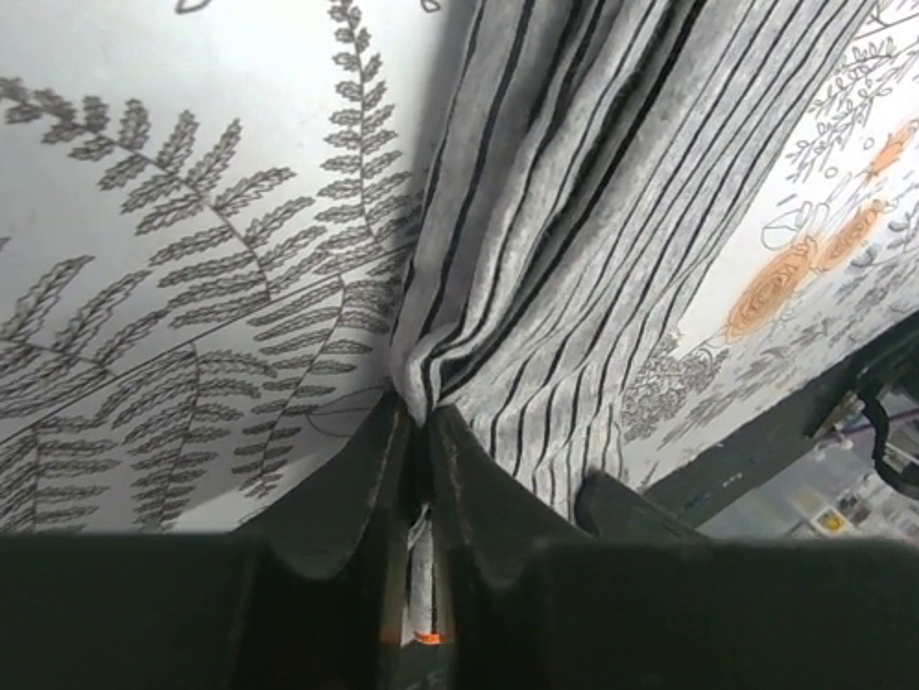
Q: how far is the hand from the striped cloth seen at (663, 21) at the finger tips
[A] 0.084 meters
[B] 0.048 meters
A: [A]
